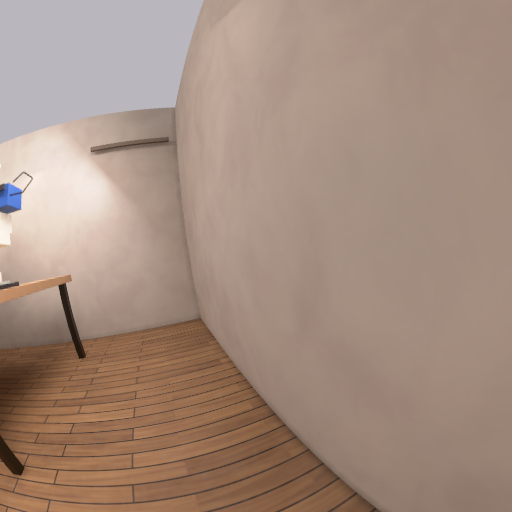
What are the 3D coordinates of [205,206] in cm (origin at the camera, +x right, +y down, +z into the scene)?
(-31.2, -30.6, 136.5)

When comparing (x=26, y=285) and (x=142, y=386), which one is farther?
(x=142, y=386)

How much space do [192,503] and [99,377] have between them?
1240 millimetres

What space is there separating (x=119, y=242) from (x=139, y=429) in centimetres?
194.0

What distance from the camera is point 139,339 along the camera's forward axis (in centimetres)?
197.1

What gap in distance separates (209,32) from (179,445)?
2.116 meters

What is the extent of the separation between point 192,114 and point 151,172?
1.131 meters

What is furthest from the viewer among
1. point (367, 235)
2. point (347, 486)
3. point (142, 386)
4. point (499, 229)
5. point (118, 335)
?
point (118, 335)

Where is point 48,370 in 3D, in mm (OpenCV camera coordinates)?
(-1771, 977, 1192)

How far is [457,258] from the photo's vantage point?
8.10 inches

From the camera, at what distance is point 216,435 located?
75.3 cm

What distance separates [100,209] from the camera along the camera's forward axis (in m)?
2.065

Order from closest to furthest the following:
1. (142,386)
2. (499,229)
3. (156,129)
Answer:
(499,229) < (142,386) < (156,129)

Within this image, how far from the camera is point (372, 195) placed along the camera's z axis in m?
0.319

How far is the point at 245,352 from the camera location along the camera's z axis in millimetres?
1106

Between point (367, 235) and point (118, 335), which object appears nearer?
point (367, 235)

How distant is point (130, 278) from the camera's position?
2215mm

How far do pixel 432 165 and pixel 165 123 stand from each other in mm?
2919

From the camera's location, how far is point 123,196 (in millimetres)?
2171

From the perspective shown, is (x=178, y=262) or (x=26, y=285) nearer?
(x=26, y=285)

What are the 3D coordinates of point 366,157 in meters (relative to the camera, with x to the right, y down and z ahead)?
(0.176, -0.157, 0.311)

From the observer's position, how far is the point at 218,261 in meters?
1.272

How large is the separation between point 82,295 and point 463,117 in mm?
2883
